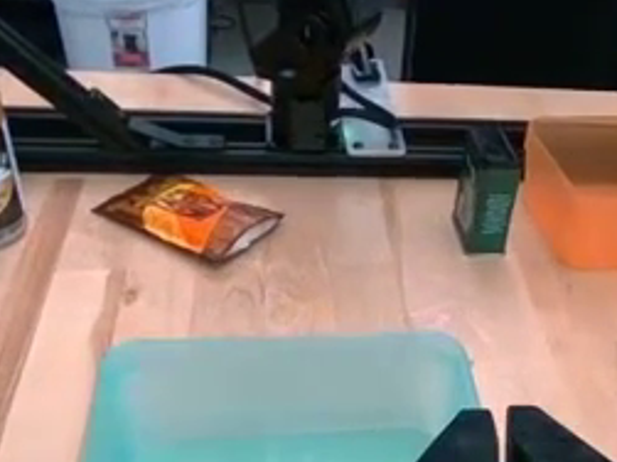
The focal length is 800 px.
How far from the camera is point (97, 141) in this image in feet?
2.199

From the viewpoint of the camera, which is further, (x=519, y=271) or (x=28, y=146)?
(x=28, y=146)

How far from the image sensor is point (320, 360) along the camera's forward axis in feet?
1.395

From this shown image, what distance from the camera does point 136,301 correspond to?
0.545 metres

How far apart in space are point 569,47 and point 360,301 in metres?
1.001

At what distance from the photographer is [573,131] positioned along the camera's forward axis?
2.165 ft

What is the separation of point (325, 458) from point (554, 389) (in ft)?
0.503

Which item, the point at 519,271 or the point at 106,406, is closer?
the point at 106,406

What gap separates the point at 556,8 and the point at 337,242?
37.03 inches

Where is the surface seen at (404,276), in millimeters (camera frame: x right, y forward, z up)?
(71, 573, -33)

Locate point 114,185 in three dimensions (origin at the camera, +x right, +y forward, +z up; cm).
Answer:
(-14.9, 65.9, 3.4)

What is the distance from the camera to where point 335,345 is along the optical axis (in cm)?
42.0

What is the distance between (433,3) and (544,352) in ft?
3.614

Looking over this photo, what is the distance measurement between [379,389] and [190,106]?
40.2 cm

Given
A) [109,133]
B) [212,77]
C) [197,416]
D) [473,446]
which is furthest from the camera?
[212,77]

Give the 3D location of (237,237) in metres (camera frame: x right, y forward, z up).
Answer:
(-0.049, 0.588, -0.006)

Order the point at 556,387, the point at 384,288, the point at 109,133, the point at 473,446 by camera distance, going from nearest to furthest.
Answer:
the point at 473,446 < the point at 556,387 < the point at 384,288 < the point at 109,133

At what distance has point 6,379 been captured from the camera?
484 millimetres

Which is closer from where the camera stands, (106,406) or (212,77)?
(106,406)

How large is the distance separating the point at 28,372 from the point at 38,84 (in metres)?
0.241

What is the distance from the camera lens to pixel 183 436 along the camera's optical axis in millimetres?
445

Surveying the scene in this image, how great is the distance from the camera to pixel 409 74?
5.218 ft

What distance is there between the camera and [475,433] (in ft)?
0.299
